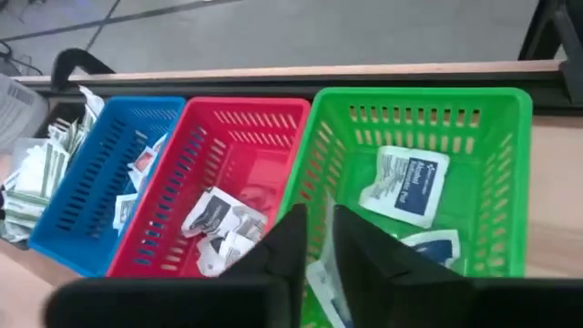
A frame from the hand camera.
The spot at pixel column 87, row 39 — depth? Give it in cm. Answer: 276.5 centimeters.
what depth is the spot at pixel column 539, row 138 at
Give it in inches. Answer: 7.2 inches.
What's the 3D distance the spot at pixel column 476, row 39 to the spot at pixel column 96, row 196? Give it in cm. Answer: 139.0 centimeters.
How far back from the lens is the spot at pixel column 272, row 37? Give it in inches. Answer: 66.1 inches.
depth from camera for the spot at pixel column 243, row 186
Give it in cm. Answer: 25.4 centimeters.
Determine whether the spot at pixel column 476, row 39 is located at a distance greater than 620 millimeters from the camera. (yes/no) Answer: Yes.
